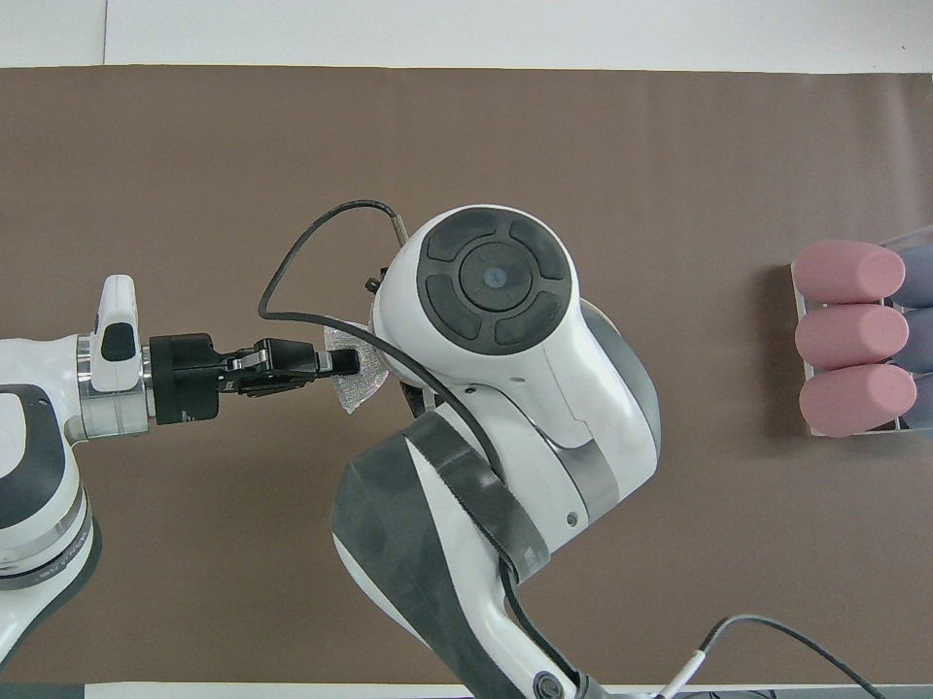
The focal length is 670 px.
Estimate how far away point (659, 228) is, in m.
0.878
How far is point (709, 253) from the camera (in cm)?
87.6
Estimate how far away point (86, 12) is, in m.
0.912
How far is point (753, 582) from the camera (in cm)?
82.2
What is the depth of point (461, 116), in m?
0.889
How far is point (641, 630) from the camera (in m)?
0.816
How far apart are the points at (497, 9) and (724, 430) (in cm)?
63.9
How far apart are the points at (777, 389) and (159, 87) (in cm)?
89.9
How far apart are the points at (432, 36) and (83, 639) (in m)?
0.901
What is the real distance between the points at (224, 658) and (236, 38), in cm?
81.1
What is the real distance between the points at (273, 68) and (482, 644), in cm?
80.5
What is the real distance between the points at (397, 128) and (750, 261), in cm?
49.8
